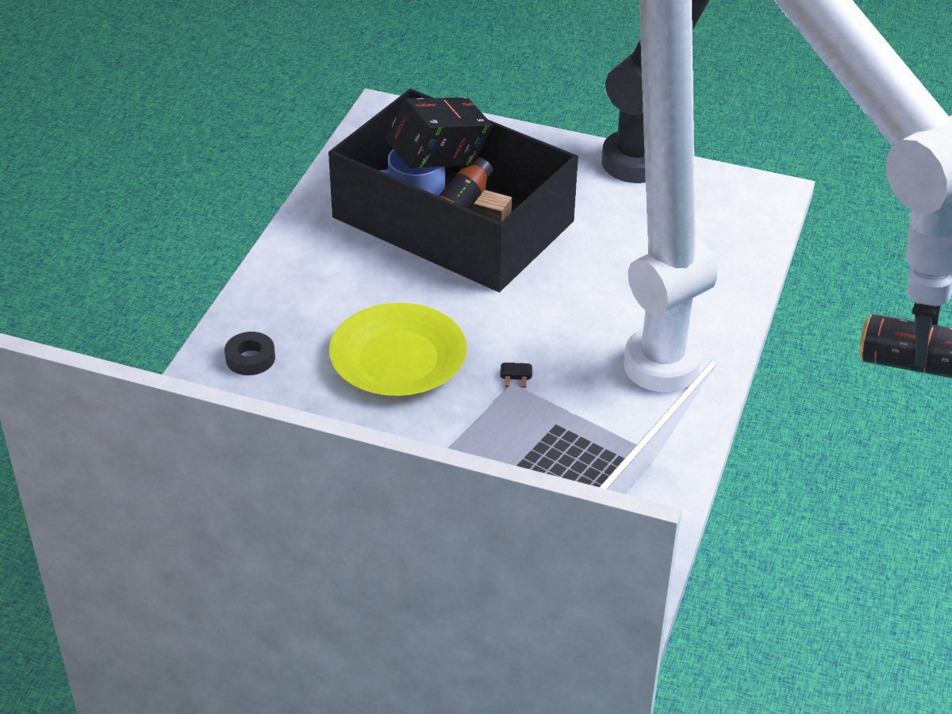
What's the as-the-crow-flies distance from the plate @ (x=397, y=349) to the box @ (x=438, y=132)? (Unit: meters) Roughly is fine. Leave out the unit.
0.3
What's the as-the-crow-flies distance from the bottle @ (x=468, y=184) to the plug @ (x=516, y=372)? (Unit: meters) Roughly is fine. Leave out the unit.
0.3
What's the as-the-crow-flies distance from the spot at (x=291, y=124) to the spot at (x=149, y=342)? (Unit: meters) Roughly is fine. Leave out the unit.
0.9
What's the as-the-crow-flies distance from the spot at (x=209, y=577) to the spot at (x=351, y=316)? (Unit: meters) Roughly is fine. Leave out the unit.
0.5
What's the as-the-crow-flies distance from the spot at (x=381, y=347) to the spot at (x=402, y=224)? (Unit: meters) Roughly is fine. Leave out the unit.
0.2
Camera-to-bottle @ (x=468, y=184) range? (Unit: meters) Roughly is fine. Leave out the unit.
2.4
